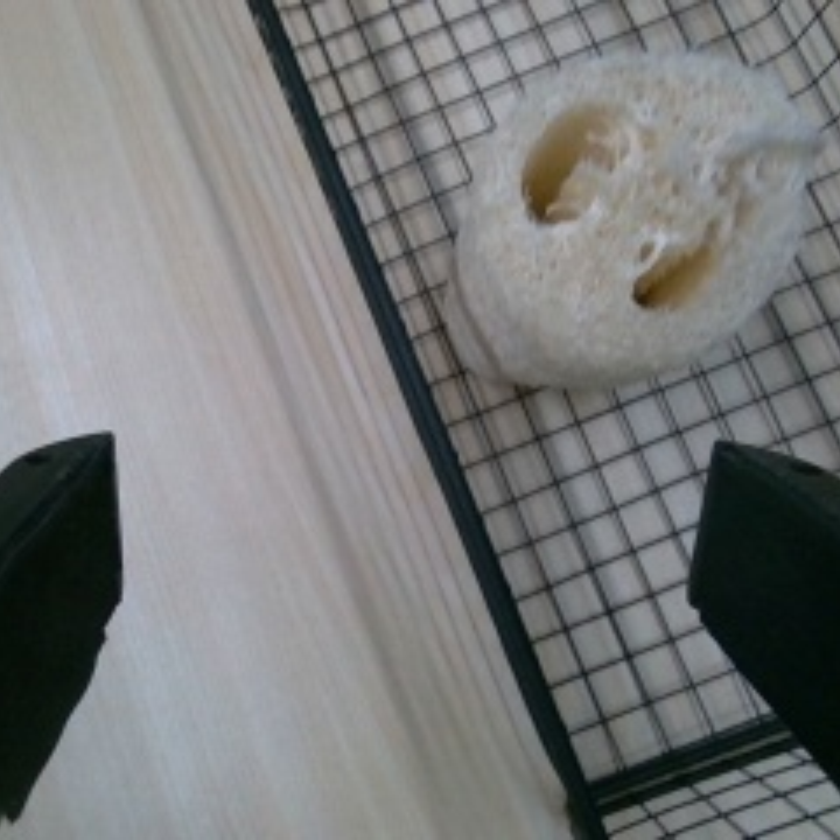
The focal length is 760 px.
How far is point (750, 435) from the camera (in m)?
0.214
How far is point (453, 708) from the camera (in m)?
0.211
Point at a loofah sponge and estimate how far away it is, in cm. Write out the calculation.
Location: (635, 222)
Edges: (600, 385), (665, 59)
Size in pixels = √((665 − 600)² + (385 − 59)²) = 332 px
True size ≈ 6.3 cm
Distance = focal length × true size ÷ size in pixels = 760 × 6.3 ÷ 332 = 14.4 cm
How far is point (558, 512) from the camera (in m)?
0.216
